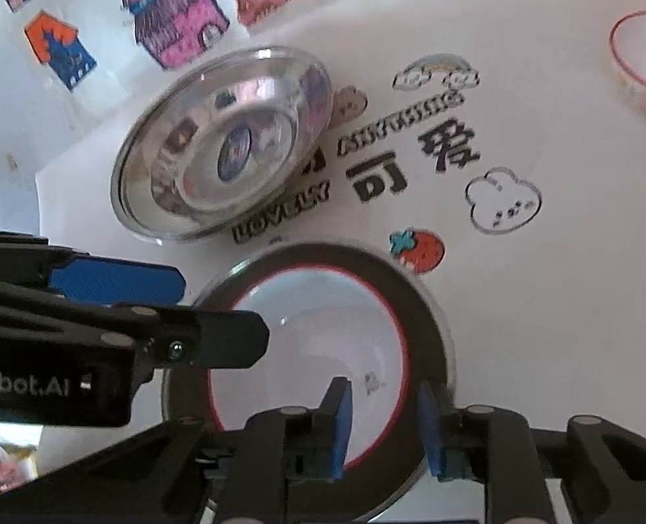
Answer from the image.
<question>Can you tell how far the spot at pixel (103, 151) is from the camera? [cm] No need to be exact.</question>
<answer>38</answer>
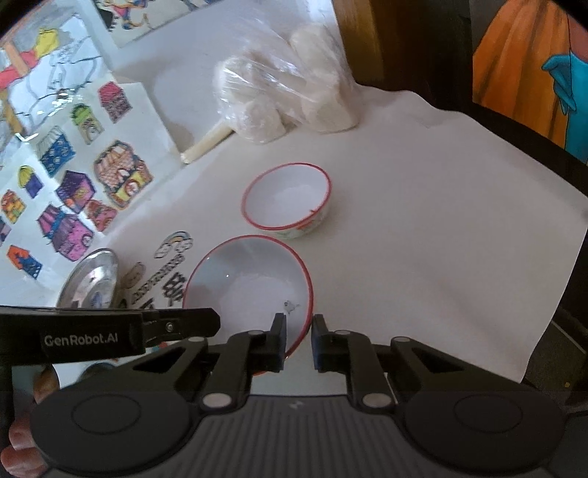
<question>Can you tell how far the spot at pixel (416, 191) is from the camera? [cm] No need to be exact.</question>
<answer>25</answer>
